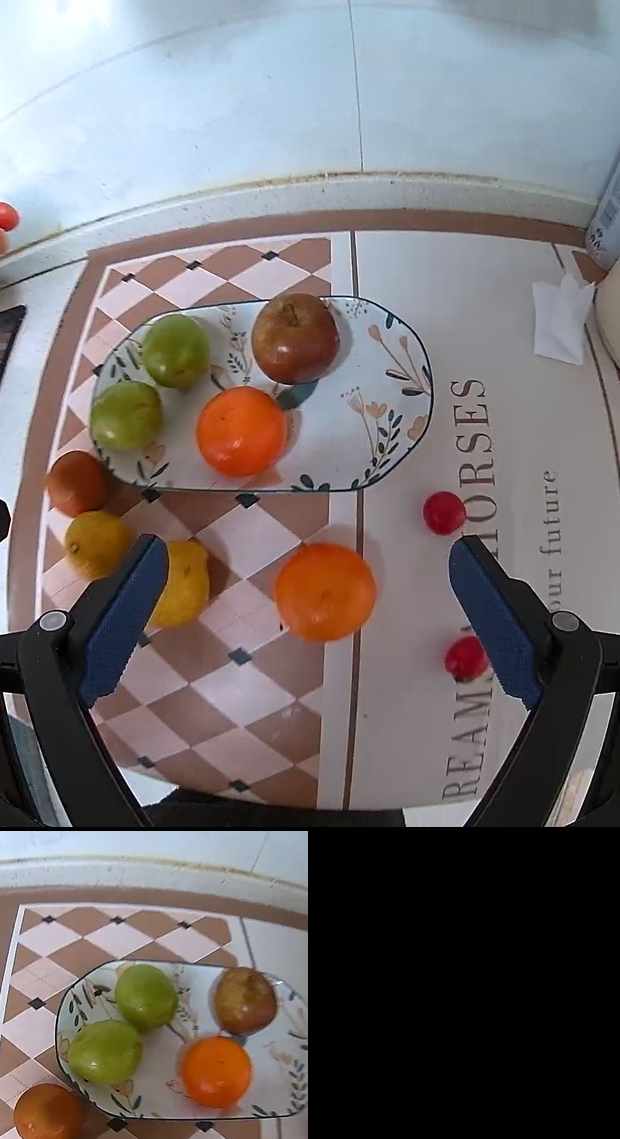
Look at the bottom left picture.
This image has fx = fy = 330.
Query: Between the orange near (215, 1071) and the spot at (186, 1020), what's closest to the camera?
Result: I'd say the orange near (215, 1071).
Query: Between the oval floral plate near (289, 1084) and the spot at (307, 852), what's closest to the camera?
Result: I'd say the oval floral plate near (289, 1084).
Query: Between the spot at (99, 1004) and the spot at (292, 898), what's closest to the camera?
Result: I'd say the spot at (99, 1004).
